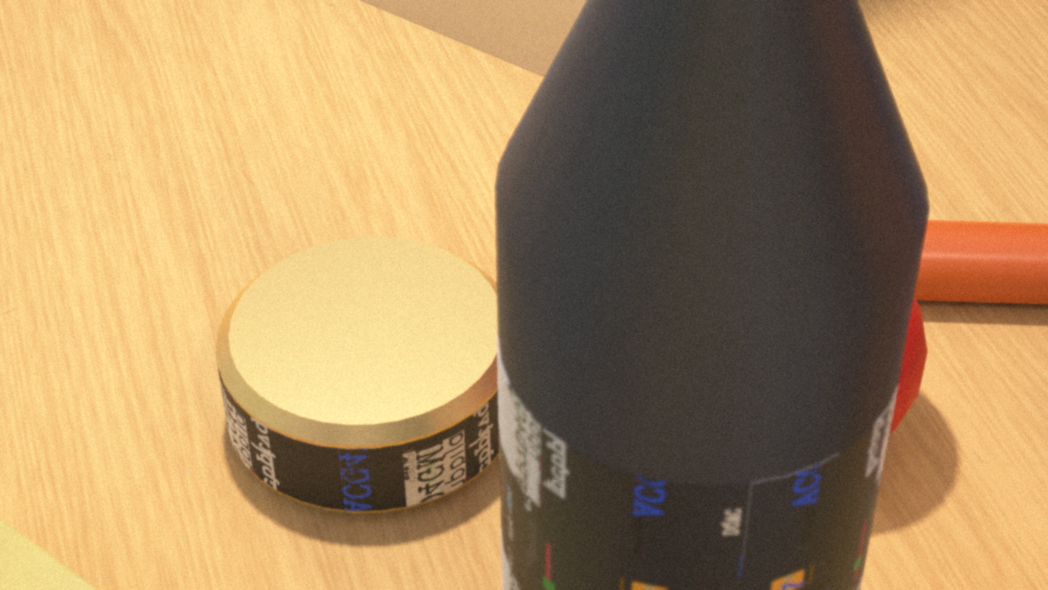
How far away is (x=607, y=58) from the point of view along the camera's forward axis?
0.964 feet

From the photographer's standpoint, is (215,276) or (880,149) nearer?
(880,149)

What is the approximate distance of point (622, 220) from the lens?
29.7 cm

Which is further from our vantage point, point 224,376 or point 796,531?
point 224,376

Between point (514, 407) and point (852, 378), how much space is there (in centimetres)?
6.3

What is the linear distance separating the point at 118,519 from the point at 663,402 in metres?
0.249

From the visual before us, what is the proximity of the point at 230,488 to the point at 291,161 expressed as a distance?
149 mm

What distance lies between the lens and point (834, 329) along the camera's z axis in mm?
303

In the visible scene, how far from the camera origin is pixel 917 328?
1.650 ft

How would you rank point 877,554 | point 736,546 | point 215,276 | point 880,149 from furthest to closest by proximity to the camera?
point 215,276 → point 877,554 → point 736,546 → point 880,149

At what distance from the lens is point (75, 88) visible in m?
0.664

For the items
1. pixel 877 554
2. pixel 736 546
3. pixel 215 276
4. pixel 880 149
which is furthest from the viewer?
pixel 215 276

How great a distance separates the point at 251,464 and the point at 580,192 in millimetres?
243

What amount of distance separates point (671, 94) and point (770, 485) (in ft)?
0.252

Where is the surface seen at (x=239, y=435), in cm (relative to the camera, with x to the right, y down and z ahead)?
(-7.9, 3.9, 51.6)

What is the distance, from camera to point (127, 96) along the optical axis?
2.167ft

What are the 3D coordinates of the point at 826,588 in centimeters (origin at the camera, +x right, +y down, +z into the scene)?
(5.8, 5.6, 35.6)

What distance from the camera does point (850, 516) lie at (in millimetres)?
346

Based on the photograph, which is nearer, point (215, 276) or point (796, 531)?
point (796, 531)

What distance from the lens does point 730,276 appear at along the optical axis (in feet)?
0.967

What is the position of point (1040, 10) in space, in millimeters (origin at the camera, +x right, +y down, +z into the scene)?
(194, -107, 699)

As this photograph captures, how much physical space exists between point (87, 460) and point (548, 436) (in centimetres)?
23.7

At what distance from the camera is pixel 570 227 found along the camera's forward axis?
303mm
